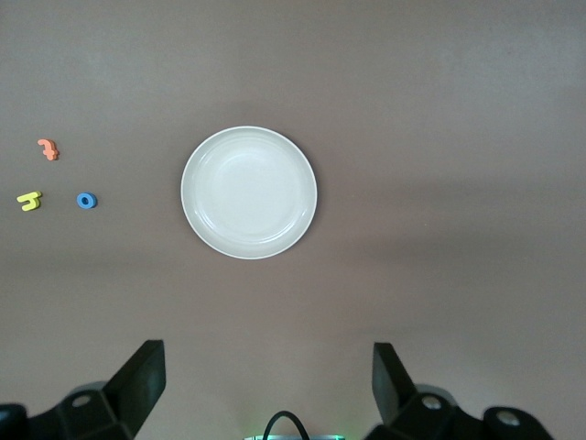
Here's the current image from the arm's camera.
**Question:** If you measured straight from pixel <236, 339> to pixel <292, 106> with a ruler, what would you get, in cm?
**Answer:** About 39.8 cm apart.

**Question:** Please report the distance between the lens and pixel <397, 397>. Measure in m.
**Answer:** The camera is 0.114 m from pixel <397, 397>.

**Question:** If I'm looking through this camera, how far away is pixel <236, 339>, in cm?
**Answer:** I'd say 61.7 cm.

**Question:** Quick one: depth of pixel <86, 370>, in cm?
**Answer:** Depth: 63.5 cm.

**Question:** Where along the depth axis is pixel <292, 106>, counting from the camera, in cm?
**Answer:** 50.7 cm, roughly.

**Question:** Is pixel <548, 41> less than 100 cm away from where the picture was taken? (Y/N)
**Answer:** Y

